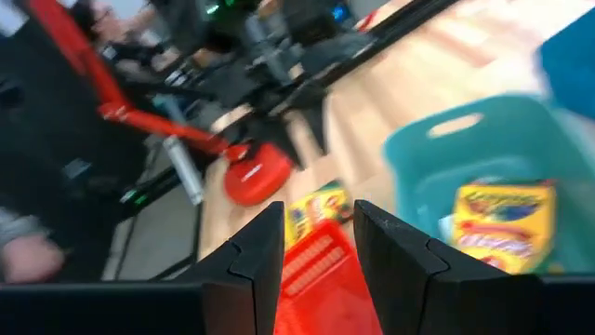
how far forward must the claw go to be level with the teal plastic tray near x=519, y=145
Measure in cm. about 19.1 cm
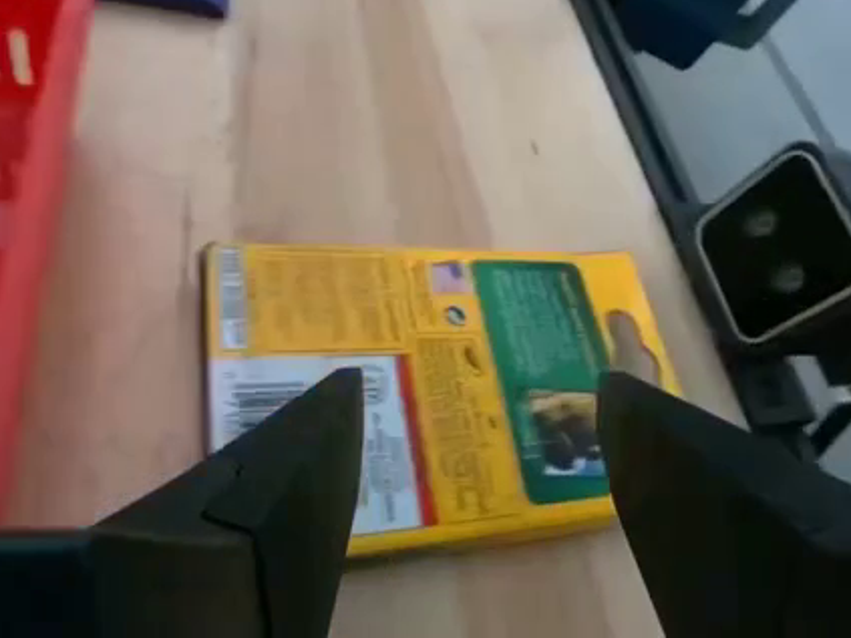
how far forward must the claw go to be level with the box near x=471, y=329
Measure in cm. about 4.6 cm
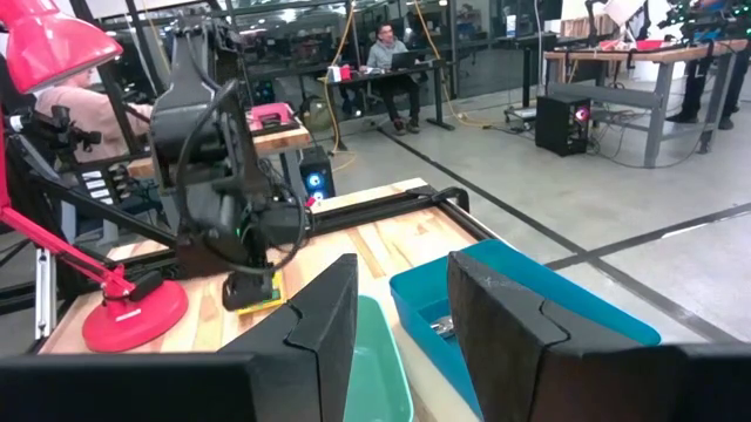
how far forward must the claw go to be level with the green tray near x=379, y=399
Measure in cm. about 22.3 cm
